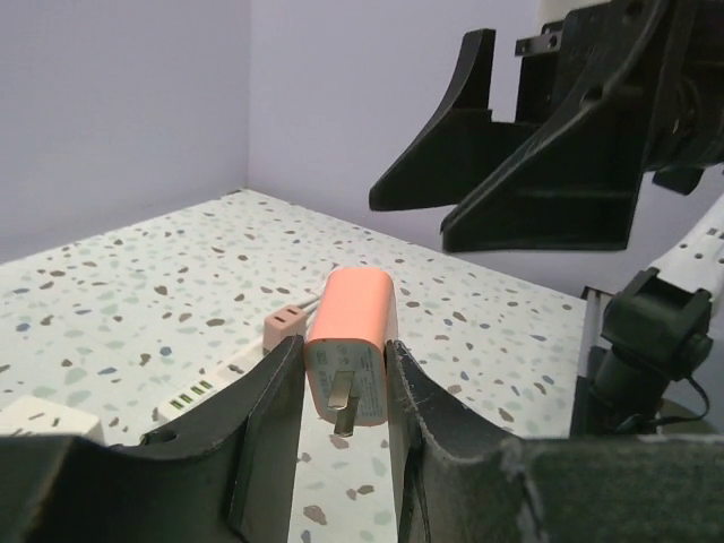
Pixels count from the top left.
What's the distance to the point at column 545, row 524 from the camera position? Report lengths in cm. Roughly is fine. 3 cm
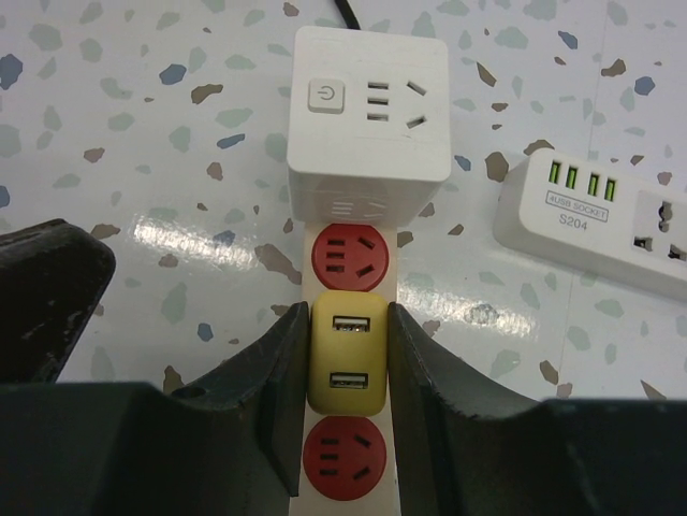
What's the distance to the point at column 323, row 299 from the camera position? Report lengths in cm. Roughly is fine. 14 cm
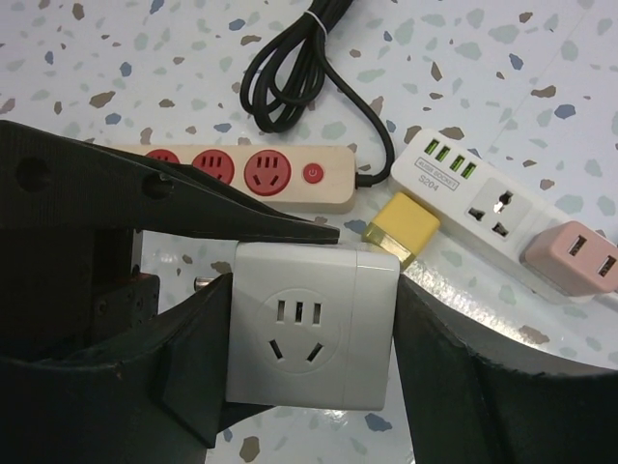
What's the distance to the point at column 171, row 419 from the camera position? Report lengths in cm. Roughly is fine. 8 cm
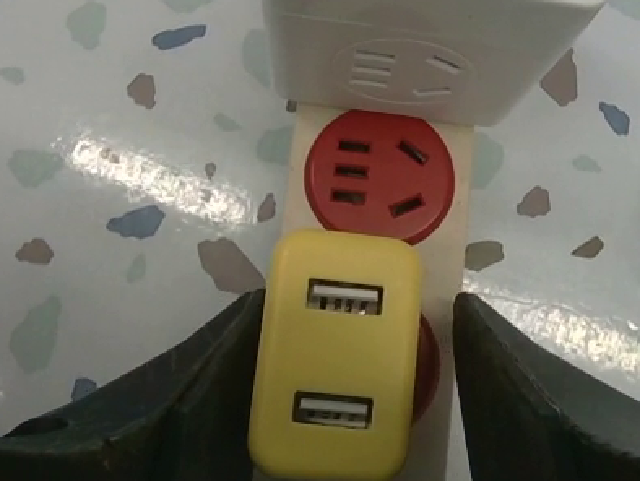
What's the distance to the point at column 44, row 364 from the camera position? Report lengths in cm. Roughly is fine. 18 cm
